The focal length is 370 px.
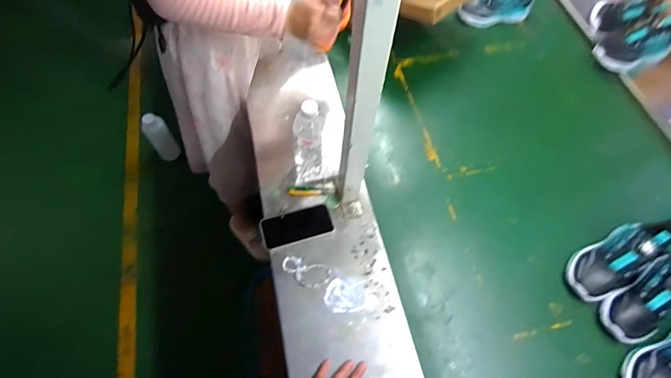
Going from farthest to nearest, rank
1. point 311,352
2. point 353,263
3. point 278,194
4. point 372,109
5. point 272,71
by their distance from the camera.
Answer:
point 272,71 → point 278,194 → point 353,263 → point 311,352 → point 372,109

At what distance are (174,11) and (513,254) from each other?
82.9 centimetres

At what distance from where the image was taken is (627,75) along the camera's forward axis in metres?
1.017

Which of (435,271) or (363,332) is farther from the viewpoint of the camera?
(435,271)

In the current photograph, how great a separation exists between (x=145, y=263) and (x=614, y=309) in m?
1.477

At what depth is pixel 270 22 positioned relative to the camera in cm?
71.6

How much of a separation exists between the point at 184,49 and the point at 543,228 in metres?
0.895

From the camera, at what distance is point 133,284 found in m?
1.387

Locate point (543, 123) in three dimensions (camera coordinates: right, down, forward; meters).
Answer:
(0.535, -0.168, 0.945)

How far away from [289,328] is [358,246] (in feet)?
0.684

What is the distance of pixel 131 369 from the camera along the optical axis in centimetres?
123.7

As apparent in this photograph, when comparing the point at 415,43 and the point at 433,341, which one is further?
the point at 415,43

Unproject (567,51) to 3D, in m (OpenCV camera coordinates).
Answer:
(0.673, -0.399, 1.066)

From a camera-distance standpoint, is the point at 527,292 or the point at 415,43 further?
the point at 415,43

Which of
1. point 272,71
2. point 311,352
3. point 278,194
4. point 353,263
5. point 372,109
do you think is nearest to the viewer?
point 372,109

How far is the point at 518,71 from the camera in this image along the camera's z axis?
1043 millimetres

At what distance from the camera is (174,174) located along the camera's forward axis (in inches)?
58.87

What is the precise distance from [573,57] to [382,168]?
68.3 centimetres

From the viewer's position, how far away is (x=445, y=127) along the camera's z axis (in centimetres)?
94.4

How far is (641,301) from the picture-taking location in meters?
0.693

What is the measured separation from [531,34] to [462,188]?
1.960 ft

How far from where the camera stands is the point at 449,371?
68.2cm

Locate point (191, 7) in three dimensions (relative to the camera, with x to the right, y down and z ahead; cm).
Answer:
(-26.4, -33.3, 67.2)
